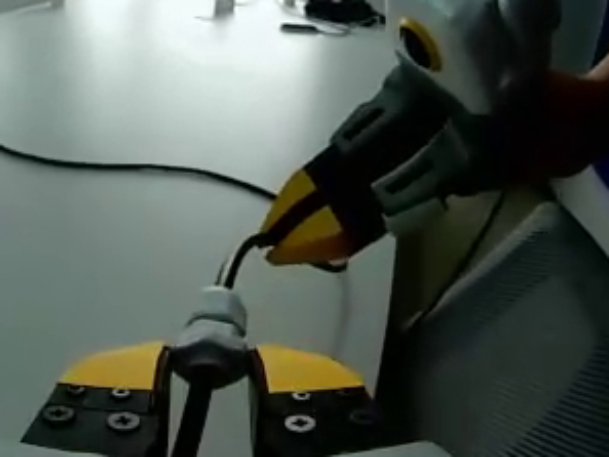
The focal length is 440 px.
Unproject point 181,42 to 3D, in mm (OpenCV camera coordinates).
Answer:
(-284, -442, 930)

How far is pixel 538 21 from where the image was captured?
6.06 inches

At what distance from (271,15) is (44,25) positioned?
76.4 centimetres

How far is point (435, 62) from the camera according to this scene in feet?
0.608

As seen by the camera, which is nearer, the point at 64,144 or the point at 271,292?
the point at 271,292

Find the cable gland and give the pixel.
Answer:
[206, 328]

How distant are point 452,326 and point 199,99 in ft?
1.735

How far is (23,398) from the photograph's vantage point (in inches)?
9.21

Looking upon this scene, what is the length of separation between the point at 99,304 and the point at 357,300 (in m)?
0.220

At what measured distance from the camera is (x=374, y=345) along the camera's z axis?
0.350 m

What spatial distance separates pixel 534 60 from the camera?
16.8 cm

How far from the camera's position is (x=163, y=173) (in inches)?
18.92

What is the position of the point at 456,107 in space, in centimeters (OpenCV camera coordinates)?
(7.8, -5.6, 20.3)

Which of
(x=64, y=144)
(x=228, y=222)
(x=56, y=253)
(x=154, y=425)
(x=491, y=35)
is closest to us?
(x=154, y=425)

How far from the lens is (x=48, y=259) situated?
337 millimetres

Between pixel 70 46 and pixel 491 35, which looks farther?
pixel 70 46

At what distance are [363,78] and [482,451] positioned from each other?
0.829m

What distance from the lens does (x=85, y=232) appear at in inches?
14.73
